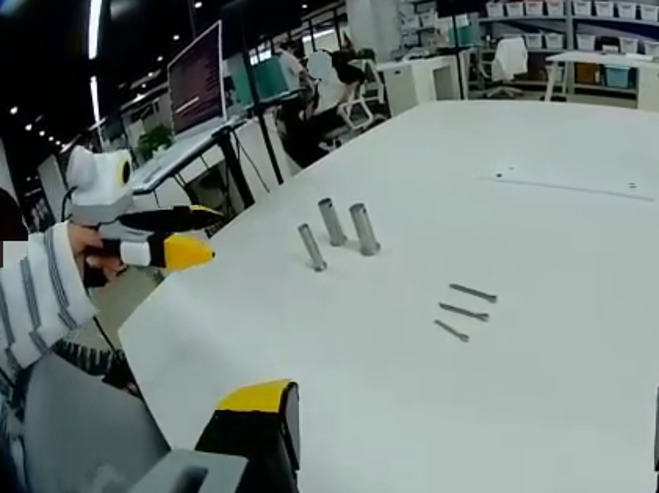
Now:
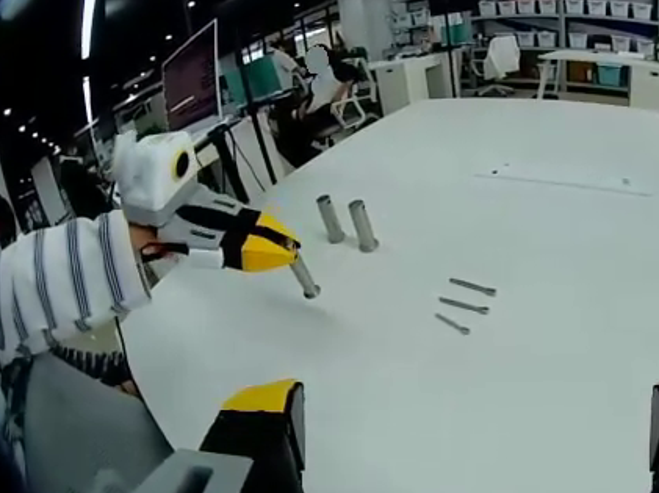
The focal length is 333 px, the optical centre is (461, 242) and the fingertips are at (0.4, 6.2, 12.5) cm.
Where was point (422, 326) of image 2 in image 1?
[421, 331]
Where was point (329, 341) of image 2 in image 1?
[330, 344]
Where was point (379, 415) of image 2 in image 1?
[376, 420]
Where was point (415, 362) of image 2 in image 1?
[414, 368]
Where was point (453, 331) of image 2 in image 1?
[452, 337]
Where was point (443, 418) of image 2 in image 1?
[441, 425]
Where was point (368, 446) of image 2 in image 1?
[364, 451]
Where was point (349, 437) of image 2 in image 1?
[346, 441]
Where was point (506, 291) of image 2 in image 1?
[507, 297]
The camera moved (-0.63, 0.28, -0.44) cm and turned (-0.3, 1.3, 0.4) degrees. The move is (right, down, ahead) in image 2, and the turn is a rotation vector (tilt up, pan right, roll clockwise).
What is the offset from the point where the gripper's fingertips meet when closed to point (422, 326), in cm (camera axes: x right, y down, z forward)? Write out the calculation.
In image 1: (421, 331)
Lens distortion: small
Corrected for the turn = (421, 331) rotated by (0.3, -1.3, -0.4) degrees = (414, 330)
Disparity in x = 414 − 422 = -8 px, too small to triangulate
Depth by eye ≈ 30.1 cm
Right of the camera ≈ -3.7 cm
Down from the camera ≈ 7.8 cm
From the fingertips = (right, down, depth) − fingertips = (-3.7, 7.8, 30.1) − (0.4, 6.2, 12.5) = (-4.1, 1.6, 17.6) cm
Between the fingers? no
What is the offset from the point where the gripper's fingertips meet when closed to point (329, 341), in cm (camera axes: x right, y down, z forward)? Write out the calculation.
In image 1: (330, 344)
Lens distortion: too large to triangulate
Depth by eye ≈ 29.3 cm
Right of the camera ≈ -12.7 cm
Down from the camera ≈ 9.6 cm
From the fingertips = (right, down, depth) − fingertips = (-12.7, 9.6, 29.3) − (0.4, 6.2, 12.5) = (-13.1, 3.4, 16.8) cm
Between the fingers? no
